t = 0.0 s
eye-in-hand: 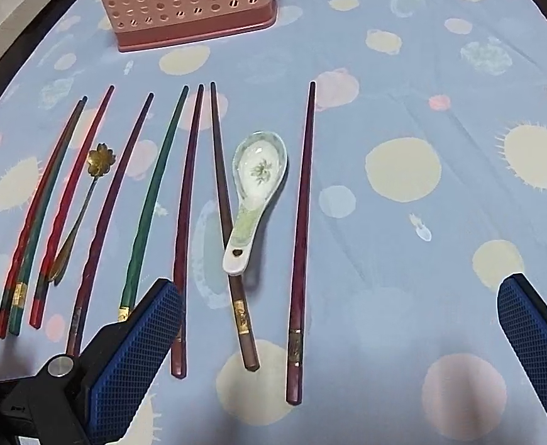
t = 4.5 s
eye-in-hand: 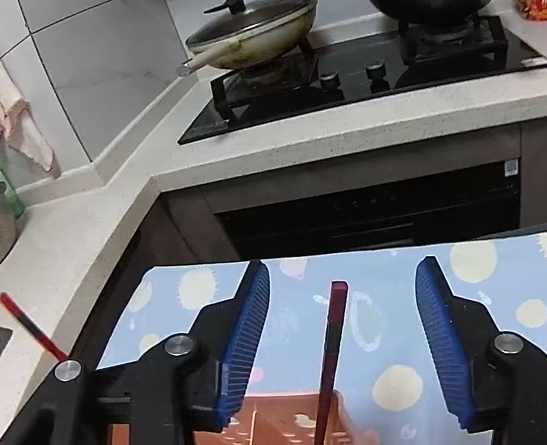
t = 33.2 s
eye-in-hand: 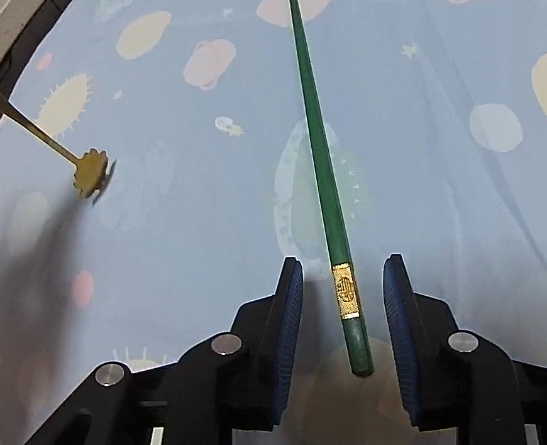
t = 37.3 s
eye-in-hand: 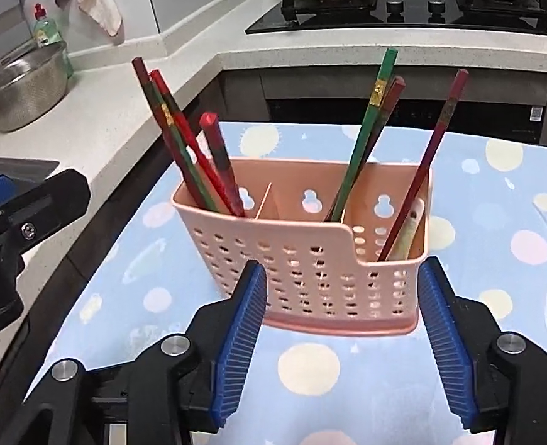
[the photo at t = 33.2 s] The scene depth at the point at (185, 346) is 0.152 metres.
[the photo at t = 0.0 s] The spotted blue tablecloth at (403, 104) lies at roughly 0.277 metres from the camera.
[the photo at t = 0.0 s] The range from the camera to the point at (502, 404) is 0.161 metres.
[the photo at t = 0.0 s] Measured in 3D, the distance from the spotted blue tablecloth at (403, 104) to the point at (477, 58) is 0.101 metres.
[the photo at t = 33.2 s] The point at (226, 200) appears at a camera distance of 0.171 metres.
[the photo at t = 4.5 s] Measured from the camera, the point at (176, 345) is 0.081 metres away.
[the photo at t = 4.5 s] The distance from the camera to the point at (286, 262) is 0.463 metres.
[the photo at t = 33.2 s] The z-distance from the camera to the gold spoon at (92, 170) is 0.196 metres.
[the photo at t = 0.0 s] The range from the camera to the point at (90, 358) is 0.082 metres.
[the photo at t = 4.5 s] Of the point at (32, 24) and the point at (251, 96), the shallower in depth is the point at (32, 24).
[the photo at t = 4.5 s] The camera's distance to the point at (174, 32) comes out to 1.097 metres.
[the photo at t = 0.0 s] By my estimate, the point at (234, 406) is 0.190 metres from the camera.
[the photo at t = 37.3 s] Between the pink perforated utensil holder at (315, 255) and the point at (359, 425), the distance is 0.145 metres.
